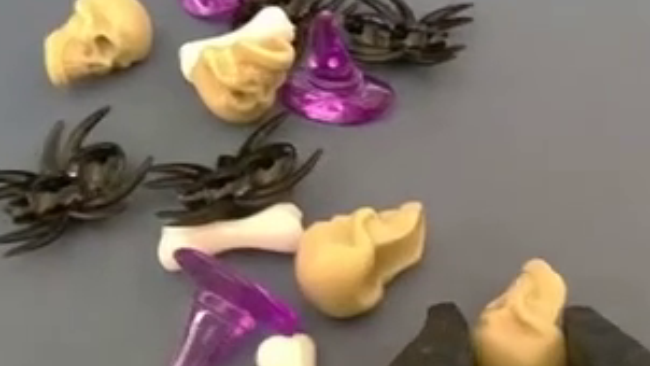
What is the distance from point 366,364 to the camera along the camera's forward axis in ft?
0.36

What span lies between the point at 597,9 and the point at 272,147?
80 millimetres

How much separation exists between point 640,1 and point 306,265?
0.10m

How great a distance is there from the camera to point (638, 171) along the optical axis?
0.412 ft

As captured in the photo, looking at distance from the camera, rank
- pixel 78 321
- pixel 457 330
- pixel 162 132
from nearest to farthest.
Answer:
pixel 457 330 → pixel 78 321 → pixel 162 132

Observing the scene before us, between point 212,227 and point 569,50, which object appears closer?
point 212,227

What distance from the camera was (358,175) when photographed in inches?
5.22

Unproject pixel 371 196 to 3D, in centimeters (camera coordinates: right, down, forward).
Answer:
(0.9, 0.3, 12.9)

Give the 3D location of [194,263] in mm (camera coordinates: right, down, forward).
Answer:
(-21, 14, 121)

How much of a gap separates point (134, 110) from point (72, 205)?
26mm

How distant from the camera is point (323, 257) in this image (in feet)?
0.36

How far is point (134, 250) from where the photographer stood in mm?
128

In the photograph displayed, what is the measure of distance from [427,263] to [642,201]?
4.2 cm

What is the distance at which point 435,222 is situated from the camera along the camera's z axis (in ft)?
0.41

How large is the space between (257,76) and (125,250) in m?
0.04

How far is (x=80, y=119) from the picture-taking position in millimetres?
150

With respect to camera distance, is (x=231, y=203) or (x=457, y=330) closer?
(x=457, y=330)

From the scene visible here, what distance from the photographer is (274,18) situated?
0.492 ft

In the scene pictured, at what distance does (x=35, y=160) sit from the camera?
0.473 feet

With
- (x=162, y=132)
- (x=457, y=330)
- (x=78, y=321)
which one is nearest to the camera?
(x=457, y=330)

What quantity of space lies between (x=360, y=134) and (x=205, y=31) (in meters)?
0.05

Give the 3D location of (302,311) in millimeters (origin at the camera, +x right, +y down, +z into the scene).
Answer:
(-3, 21, 116)

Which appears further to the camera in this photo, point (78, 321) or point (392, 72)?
point (392, 72)
